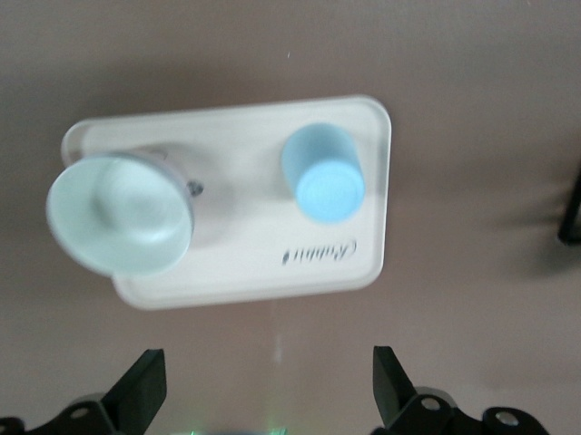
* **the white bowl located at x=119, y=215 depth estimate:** 34.8 centimetres
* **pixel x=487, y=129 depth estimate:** 35.2 centimetres
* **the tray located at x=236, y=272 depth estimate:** 41.3 centimetres
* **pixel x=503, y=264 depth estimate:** 43.8 centimetres
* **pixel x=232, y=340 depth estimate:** 46.7 centimetres
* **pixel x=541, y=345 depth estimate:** 51.7 centimetres
